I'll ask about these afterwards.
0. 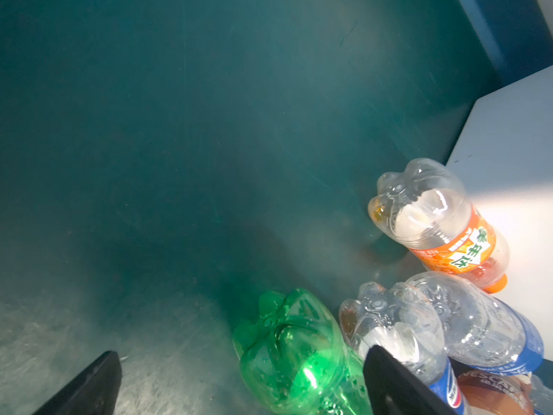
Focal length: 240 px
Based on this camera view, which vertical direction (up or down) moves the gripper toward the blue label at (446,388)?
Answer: Down.
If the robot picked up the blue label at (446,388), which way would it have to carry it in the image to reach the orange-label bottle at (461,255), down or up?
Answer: Up.
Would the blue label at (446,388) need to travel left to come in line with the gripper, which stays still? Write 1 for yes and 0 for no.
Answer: 1
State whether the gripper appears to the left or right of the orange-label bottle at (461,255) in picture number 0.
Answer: Left.
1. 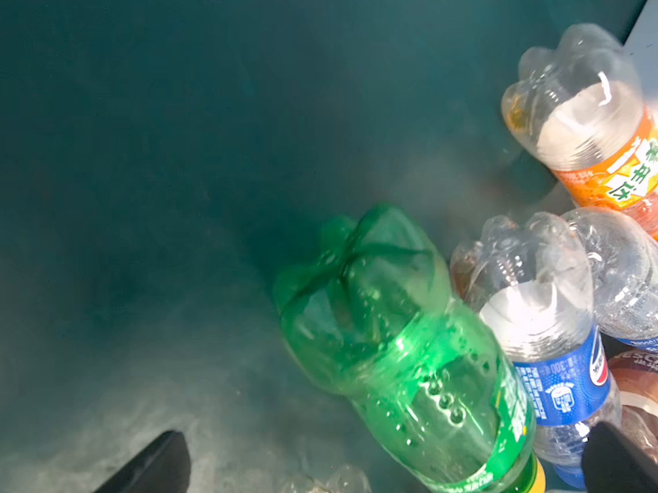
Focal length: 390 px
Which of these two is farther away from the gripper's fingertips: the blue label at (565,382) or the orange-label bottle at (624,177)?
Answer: The orange-label bottle.
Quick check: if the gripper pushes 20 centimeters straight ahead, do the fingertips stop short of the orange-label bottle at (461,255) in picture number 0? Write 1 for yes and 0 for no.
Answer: 0
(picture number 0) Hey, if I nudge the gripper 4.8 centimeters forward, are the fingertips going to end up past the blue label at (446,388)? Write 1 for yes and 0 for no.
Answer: 1
